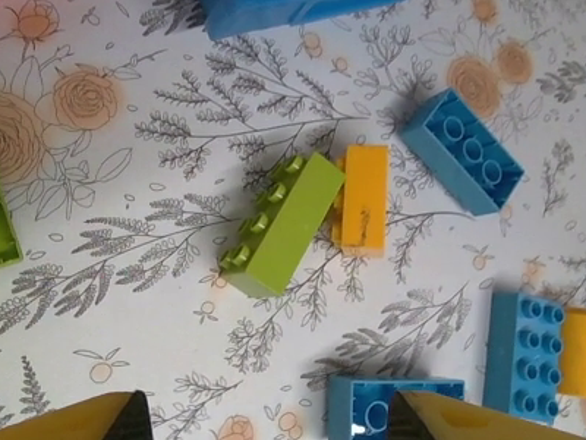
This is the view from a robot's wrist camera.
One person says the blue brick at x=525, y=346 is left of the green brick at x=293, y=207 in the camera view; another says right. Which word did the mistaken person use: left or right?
left

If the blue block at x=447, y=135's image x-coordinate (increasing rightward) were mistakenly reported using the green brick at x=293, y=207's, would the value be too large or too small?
too small

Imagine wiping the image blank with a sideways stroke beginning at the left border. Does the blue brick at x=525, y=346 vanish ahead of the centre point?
no

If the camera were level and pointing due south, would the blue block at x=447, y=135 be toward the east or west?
west

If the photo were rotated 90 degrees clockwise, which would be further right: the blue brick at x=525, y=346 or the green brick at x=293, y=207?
the green brick

